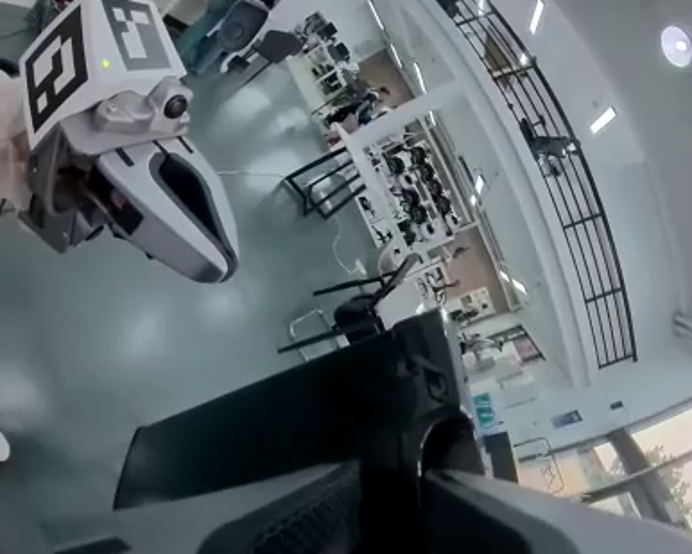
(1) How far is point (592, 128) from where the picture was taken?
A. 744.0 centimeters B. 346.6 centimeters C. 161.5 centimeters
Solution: B
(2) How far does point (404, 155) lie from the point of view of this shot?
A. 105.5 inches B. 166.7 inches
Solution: B
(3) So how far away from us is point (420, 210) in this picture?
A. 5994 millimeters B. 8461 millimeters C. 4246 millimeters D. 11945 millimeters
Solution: C
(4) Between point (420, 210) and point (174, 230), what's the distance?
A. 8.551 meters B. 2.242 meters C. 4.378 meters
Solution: C
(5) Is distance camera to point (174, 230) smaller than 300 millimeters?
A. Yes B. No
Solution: A
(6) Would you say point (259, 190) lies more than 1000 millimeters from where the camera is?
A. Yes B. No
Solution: A
